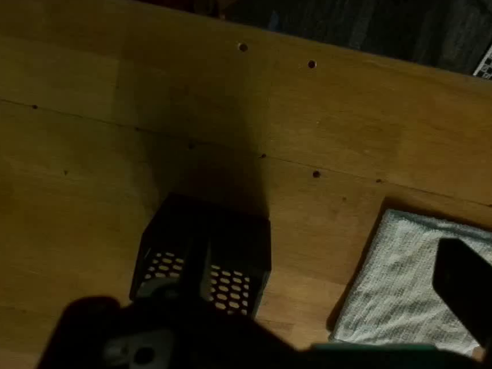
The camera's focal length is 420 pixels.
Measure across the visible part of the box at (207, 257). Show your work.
Physical span ≈ 13.6 cm
Endpoints: (140, 244), (271, 270)
Span in the image = sqrt((271 - 140)^2 + (270 - 244)^2) = 134 px
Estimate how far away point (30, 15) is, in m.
0.477
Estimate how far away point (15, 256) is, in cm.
59.3
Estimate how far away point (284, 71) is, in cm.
48.0
